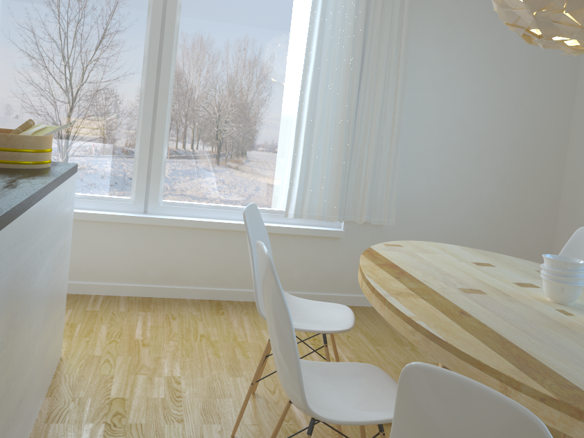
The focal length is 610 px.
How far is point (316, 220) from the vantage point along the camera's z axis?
172 inches

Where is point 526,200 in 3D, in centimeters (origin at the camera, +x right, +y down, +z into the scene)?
(177, -14, 463)

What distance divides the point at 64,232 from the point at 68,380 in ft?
2.20

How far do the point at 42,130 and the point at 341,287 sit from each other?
2.40 meters

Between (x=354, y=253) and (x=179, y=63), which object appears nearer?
(x=179, y=63)

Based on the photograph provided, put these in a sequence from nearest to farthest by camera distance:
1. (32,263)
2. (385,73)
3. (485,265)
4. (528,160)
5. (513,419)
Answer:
(513,419) → (32,263) → (485,265) → (385,73) → (528,160)

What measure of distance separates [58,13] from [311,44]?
163cm

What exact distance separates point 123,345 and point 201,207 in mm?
1197

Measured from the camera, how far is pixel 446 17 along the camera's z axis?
13.9ft

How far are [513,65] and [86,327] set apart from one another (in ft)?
11.1

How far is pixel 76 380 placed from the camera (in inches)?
112

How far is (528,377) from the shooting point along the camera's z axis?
4.84ft

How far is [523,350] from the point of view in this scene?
1664mm

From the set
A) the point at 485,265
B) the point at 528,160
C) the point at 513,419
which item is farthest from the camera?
the point at 528,160

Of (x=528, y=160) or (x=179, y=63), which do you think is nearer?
(x=179, y=63)

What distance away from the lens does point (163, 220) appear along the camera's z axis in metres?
4.04

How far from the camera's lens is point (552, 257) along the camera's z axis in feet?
7.47

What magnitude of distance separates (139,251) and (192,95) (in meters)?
1.09

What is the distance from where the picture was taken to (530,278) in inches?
101

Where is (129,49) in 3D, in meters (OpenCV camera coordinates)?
(-1.06, -1.10, 3.94)

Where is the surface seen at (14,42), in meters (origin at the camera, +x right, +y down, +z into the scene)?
(-1.74, -1.10, 3.79)

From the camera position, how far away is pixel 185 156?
163 inches
